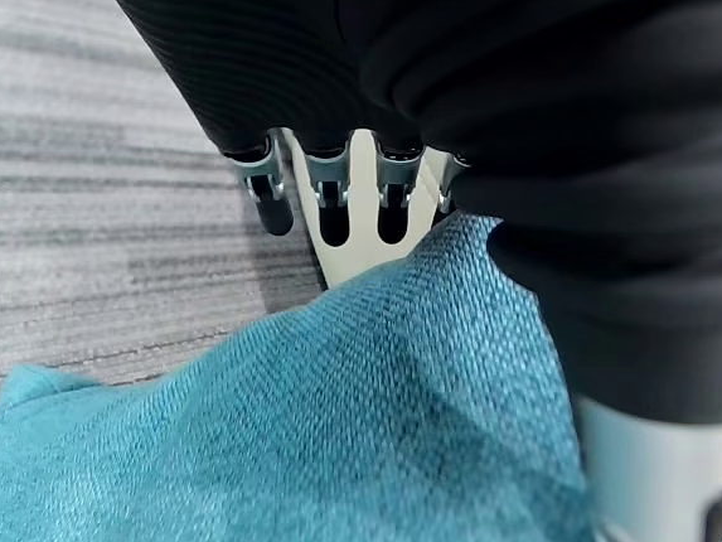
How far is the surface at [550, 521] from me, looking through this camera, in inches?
Approx. 2.6 inches.
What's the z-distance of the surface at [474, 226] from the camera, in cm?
Approx. 9.9 centimeters.
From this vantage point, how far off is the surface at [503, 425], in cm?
Approx. 7.6 centimeters.
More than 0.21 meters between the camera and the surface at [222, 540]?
No.
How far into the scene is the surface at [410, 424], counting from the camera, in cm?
Approx. 8.3 centimeters.
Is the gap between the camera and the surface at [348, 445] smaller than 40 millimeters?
No.
